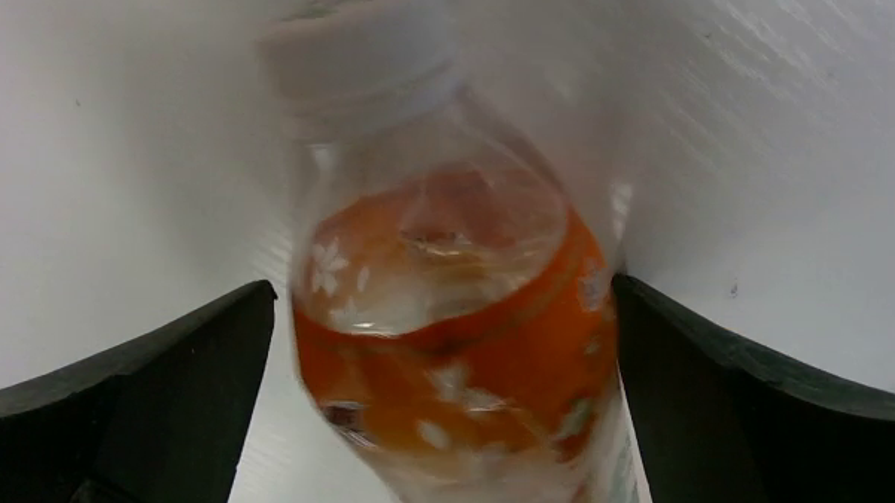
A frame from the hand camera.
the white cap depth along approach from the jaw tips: 0.8 inches
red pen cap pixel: not visible
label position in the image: column 459, row 357
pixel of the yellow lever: not in view
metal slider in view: N
